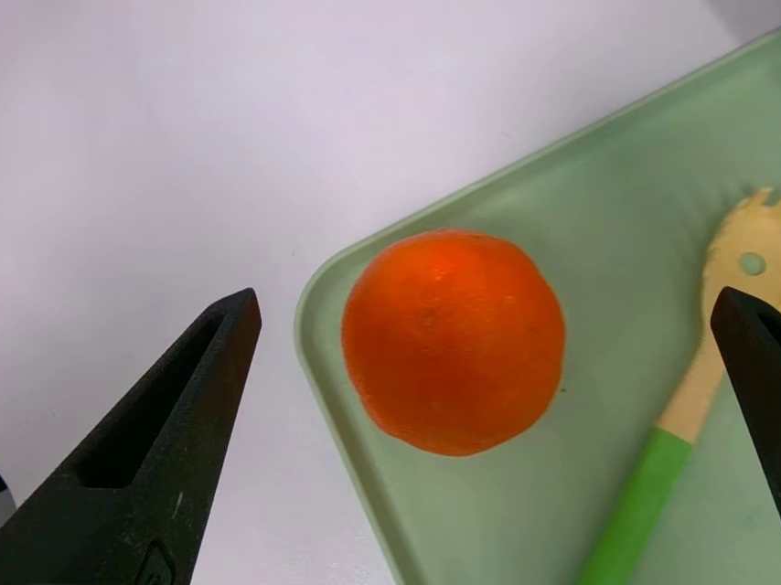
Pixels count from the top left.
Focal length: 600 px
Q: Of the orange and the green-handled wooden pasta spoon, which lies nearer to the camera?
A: the orange
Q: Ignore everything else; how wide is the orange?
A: roughly 6.5 cm
